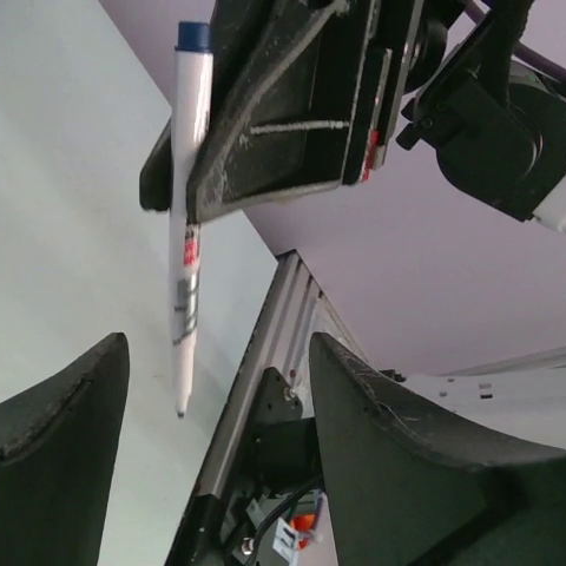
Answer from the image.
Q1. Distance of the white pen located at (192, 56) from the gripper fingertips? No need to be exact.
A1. The white pen located at (192, 56) is 8 cm away.

